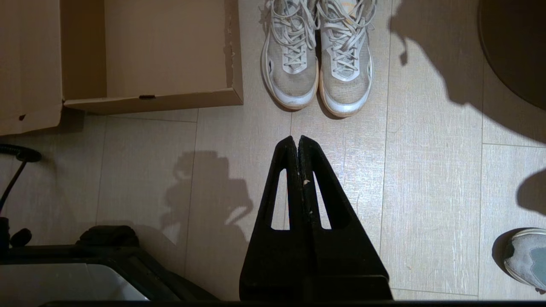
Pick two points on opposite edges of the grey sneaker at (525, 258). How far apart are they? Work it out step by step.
Physical span ≈ 10.3 cm
Endpoints: (525, 229), (525, 283)
Apparent span = 283 - 229 = 54 px
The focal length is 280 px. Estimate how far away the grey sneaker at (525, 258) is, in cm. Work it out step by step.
Depth = focal length × physical span / apparent span = 280 × 10.3 / 54 = 53.4 cm
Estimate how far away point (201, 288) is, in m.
0.581
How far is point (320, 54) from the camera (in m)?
0.566
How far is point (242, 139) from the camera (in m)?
0.598
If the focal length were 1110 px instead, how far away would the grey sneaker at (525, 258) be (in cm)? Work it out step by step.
Depth = focal length × physical span / apparent span = 1110 × 10.3 / 54 = 211.7 cm
